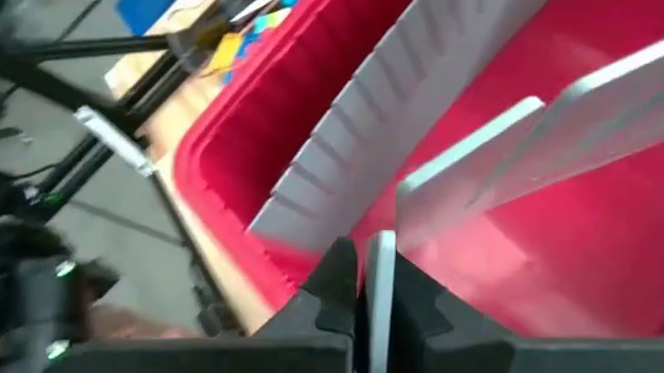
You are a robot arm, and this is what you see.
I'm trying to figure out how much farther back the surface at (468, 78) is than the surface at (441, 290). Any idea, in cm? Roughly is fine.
approx. 41cm

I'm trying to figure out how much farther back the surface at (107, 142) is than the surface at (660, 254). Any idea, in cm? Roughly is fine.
approx. 24cm

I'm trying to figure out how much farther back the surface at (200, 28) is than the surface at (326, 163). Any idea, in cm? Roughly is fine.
approx. 26cm

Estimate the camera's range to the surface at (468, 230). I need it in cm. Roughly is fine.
approx. 44cm

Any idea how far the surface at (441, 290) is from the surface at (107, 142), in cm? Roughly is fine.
approx. 65cm

